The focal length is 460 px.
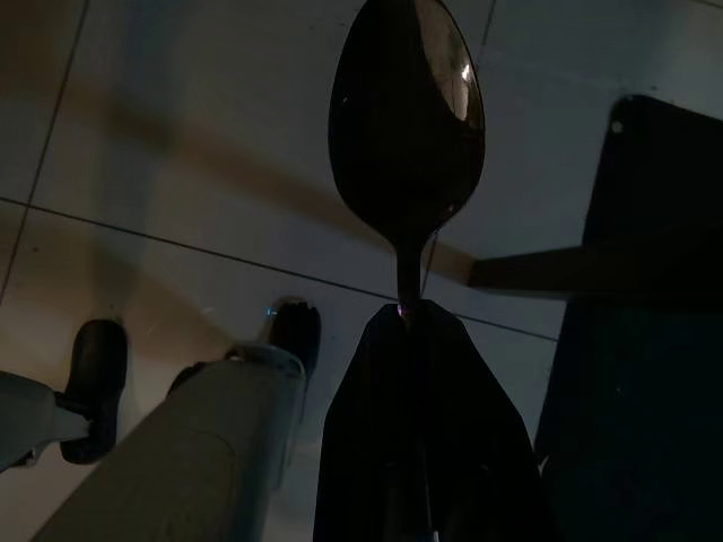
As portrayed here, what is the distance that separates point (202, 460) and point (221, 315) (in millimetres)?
498

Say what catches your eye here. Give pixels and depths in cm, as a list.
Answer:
- spoon (408, 113): 10.7 cm

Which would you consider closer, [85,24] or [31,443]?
[31,443]

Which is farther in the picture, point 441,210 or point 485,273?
point 485,273

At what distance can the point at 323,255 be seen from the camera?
659 millimetres

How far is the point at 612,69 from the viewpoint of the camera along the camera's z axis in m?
0.69

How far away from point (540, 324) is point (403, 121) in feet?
2.04

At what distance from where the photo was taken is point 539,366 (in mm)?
666

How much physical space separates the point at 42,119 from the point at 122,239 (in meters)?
0.20

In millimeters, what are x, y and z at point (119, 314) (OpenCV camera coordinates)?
(-341, 66, 636)

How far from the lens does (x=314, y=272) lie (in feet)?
2.16

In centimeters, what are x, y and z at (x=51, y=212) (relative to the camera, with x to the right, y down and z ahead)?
(-43.3, -7.5, 63.2)

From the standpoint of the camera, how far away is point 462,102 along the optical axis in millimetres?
107

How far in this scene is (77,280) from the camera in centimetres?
63.2

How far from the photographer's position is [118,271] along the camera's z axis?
2.089 ft

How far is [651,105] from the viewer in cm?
68.6

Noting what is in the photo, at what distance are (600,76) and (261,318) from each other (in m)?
0.61

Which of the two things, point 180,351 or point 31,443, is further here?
point 180,351
